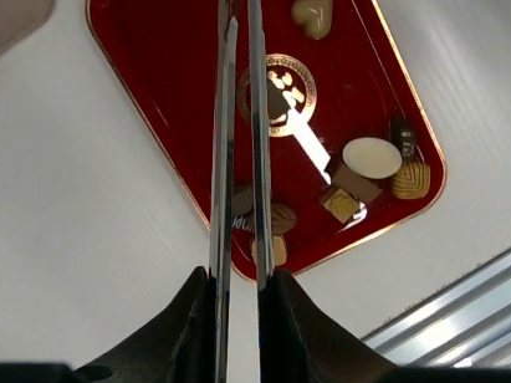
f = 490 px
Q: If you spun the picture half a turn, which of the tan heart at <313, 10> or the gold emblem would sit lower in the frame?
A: the tan heart
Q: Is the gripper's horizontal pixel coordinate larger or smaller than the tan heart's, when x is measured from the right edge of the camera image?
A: larger
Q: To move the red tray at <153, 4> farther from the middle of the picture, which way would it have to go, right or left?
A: left
